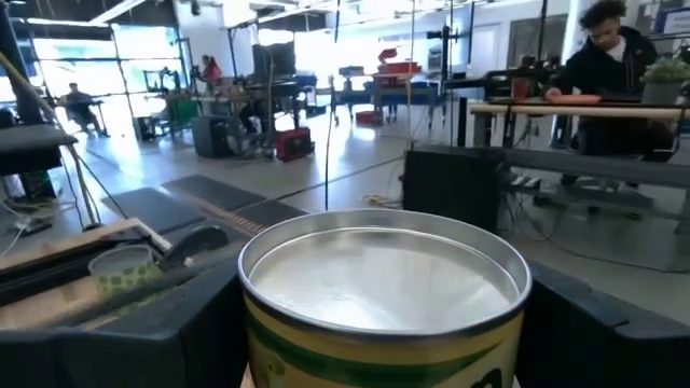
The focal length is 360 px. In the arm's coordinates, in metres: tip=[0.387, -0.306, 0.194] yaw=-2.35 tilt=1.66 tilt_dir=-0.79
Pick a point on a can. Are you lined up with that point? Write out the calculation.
Can: pixel (386, 290)
Spot straight below the gripper: (377, 256)
Gap right in the picture ≈ 0.002 m
Gap up in the picture ≈ -0.013 m
Picture right, in the arm's axes = (cos(yaw), sin(yaw)) = (cos(-2.35), sin(-2.35)) = (-0.703, -0.711)
Picture up, in the arm's axes = (-sin(yaw), cos(yaw)) = (0.711, -0.703)
Move = gap right · picture right + gap up · picture up = 0.002 · (-0.703, -0.711) + (-0.013) · (0.711, -0.703) = (-0.011, 0.008) m
New position = tip + move = (0.387, -0.306) + (-0.011, 0.008) = (0.376, -0.298) m
Distance to move = √((-0.011)² + 0.008²) = 0.014 m
Lined up (within 0.02 m)? 0.014 < 0.02, so yes
